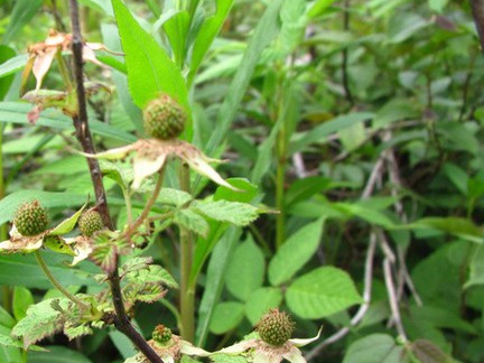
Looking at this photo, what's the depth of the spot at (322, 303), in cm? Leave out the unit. 44.4
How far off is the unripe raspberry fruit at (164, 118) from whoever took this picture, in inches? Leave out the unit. 9.8
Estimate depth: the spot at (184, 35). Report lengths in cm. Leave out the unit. 39.4
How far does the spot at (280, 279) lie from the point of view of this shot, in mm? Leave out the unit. 467
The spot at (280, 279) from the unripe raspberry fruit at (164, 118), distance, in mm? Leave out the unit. 231
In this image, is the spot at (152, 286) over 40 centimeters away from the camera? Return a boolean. False
